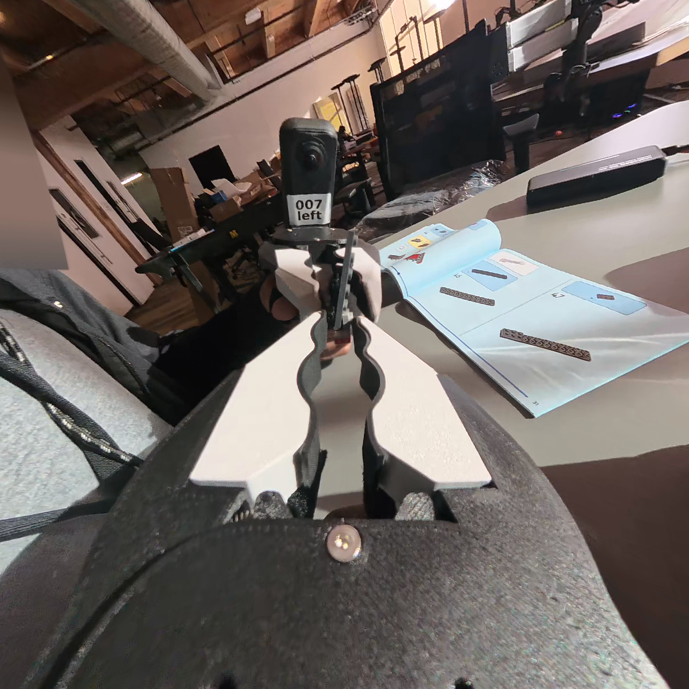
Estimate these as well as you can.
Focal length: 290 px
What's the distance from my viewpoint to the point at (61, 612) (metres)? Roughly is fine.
It's 0.13 metres away.

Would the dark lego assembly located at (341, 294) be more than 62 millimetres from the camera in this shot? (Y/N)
Y.

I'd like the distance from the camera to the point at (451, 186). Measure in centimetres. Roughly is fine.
The depth is 93 centimetres.

